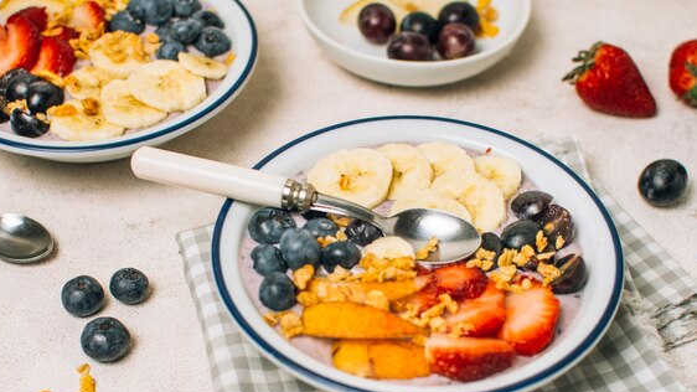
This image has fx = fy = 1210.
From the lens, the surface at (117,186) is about 59.9 centimeters away.
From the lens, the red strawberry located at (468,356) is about 45.4 centimeters away.
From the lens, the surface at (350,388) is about 44.6 centimeters away.
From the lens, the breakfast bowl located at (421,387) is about 44.9 centimeters away.
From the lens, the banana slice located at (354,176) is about 53.3 centimeters away.
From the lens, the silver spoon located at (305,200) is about 50.7 centimeters away.
